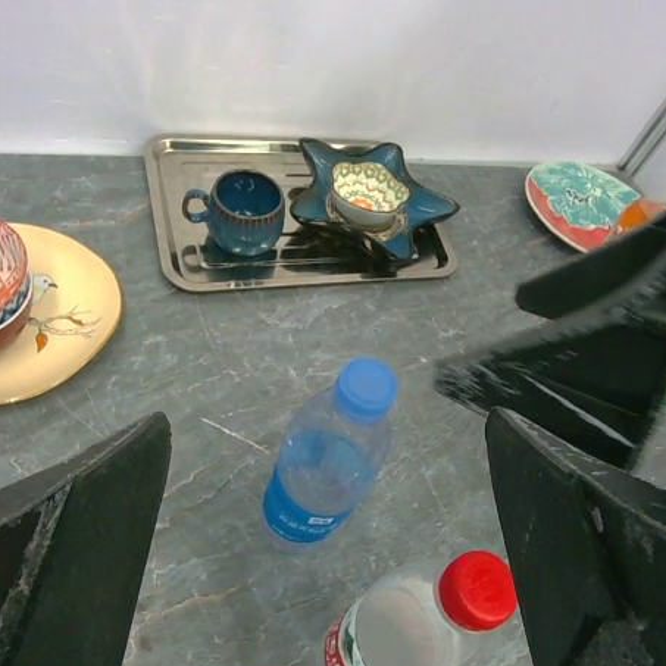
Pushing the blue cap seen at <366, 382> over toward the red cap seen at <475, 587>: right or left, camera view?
right
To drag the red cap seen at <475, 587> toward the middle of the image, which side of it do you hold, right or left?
left
